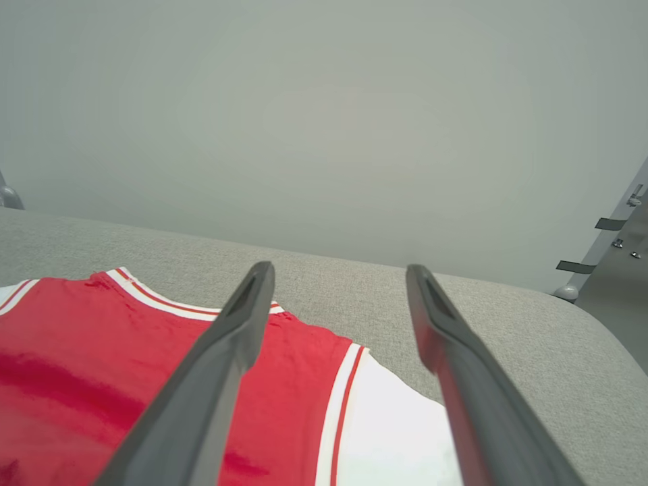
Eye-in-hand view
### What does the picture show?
A robot gripper is over a red and white garment with striped trim, lying on a grey surface in front of a plain pale backdrop.

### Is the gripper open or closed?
The gripper is open.

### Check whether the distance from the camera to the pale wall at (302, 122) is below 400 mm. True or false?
False

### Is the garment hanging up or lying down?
Lying down, spread out

